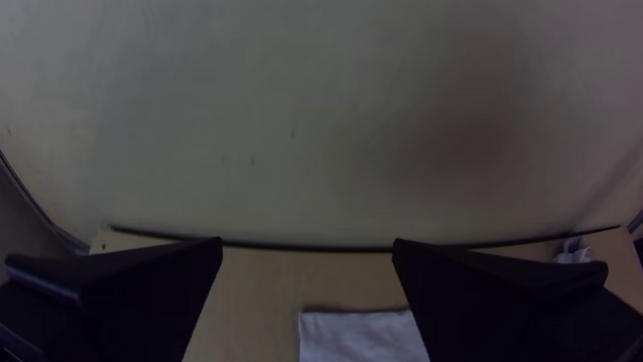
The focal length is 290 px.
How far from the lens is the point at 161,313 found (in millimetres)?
61

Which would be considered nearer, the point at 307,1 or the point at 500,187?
the point at 307,1

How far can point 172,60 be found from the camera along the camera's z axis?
194 millimetres

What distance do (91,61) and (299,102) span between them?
19.6 centimetres

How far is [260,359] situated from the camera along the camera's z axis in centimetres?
28.4

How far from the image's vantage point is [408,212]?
13.80 inches

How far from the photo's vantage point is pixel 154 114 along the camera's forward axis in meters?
0.230

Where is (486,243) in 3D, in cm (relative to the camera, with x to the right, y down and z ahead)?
(27.4, 10.5, 41.9)

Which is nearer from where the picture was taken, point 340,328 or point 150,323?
point 150,323

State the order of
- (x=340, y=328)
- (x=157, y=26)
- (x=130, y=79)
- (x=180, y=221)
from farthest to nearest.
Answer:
(x=180, y=221), (x=340, y=328), (x=130, y=79), (x=157, y=26)

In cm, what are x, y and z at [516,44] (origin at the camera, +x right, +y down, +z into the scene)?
(17.1, -11.5, 18.9)

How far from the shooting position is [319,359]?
28.7cm

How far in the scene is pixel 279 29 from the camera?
187 millimetres

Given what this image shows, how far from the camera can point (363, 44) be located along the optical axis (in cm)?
19.7

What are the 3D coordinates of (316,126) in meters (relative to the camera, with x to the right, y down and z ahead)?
(-0.005, -0.048, 0.253)

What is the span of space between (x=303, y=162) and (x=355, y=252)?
0.629 ft

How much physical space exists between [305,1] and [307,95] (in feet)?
0.259

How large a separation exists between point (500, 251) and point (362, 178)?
0.306 m

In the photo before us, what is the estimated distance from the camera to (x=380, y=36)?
19.3 cm

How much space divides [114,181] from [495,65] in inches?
16.88

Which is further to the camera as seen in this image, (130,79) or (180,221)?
(180,221)

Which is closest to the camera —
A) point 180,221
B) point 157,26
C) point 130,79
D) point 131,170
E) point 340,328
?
point 157,26

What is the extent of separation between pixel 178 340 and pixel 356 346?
288mm
